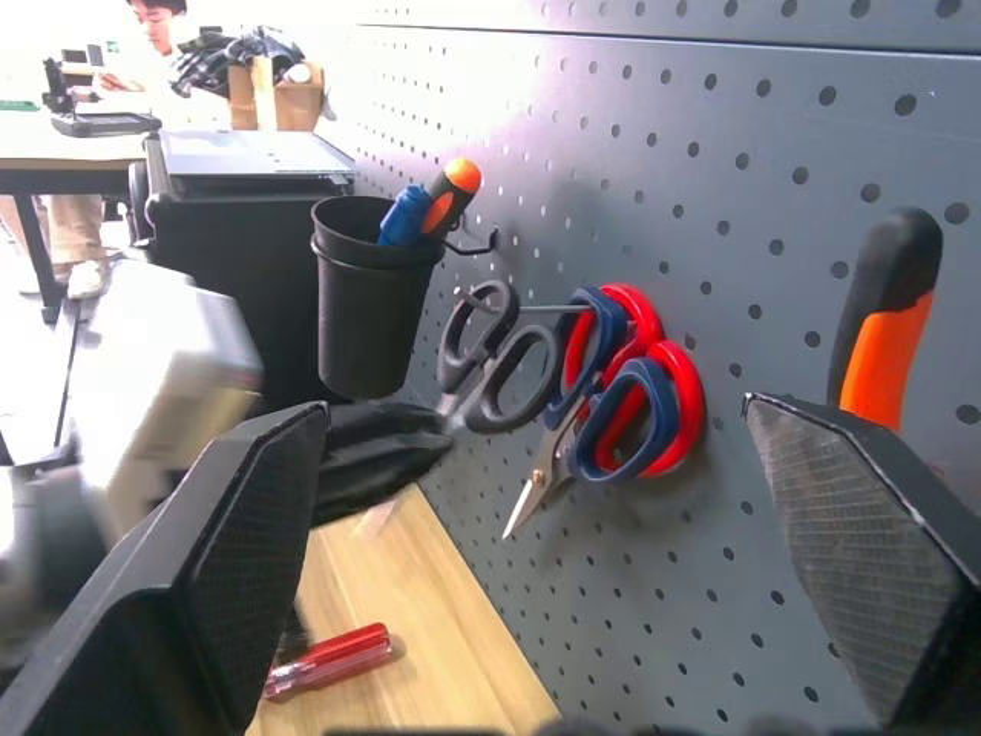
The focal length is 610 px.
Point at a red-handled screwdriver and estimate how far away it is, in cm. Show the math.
Location: (330, 660)
Opposite edges: (319, 642), (333, 681)
Apparent span = sqrt((333 - 319)^2 + (681 - 642)^2) = 41 px
Actual span ≈ 2.7 cm
Depth = focal length * actual span / apparent span = 610 * 2.7 / 41 = 40.2 cm
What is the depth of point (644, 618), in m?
0.348
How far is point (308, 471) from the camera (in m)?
0.099
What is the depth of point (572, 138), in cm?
33.3
